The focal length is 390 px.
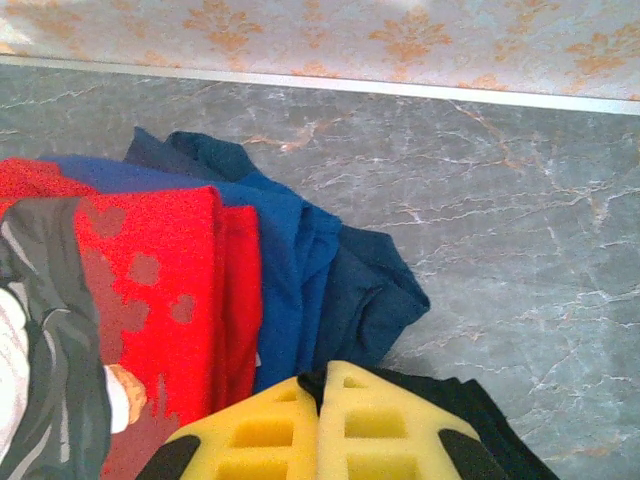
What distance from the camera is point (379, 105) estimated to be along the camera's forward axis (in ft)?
1.042

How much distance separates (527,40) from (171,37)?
269mm

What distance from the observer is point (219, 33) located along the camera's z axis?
303 millimetres

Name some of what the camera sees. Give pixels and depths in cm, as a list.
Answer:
- blue t-shirt (300, 260): 24.4 cm
- red printed t-shirt (170, 280): 19.6 cm

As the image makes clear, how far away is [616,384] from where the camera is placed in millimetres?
269

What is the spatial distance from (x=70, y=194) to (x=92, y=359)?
10.3 cm

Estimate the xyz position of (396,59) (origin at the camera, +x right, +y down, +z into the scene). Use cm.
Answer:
(6.4, -14.3, 30.8)

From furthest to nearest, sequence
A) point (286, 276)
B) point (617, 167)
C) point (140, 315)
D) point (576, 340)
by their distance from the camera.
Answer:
point (617, 167) → point (576, 340) → point (286, 276) → point (140, 315)

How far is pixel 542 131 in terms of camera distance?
307 mm

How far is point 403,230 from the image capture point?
0.297 metres

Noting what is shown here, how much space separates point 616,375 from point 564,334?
0.138ft

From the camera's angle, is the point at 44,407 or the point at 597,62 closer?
the point at 44,407

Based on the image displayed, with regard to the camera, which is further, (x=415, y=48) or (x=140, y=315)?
(x=415, y=48)

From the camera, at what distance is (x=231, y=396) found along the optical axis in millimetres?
211

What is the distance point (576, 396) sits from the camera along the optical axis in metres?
0.269

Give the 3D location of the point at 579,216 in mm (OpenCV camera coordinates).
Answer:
(199, -18, 293)

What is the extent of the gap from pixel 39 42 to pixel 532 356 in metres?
0.472

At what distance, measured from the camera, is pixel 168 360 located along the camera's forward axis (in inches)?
7.65
